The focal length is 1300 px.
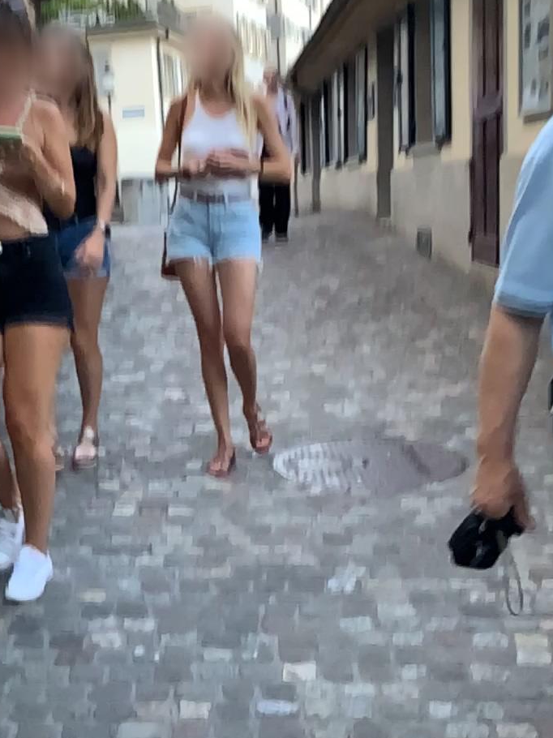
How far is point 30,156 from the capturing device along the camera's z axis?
357 centimetres

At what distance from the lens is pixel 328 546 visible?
4.11 metres

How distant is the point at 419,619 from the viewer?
351 cm

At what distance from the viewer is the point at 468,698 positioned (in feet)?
9.95

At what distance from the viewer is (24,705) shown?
117 inches

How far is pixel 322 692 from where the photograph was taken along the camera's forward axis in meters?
3.06

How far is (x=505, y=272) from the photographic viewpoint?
2.11 m

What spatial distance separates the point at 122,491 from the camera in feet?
15.4

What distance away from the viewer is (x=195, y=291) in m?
4.88
